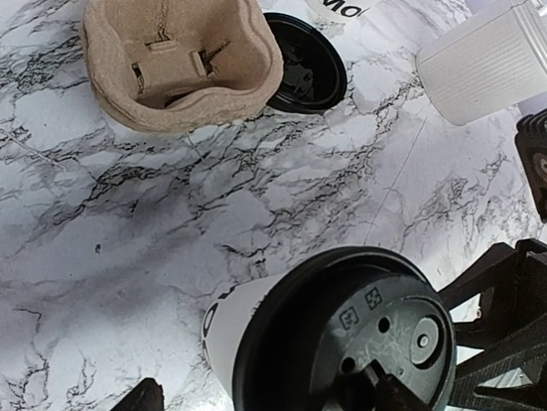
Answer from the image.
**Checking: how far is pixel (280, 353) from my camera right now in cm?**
8.8 cm

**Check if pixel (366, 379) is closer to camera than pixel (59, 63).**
yes

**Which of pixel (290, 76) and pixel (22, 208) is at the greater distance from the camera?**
pixel (290, 76)

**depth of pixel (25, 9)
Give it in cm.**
16.7 cm

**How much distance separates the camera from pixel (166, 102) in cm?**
18.8 cm

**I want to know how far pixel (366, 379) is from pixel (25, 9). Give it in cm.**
29.3 cm

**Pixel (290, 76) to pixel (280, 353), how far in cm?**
20.6 cm

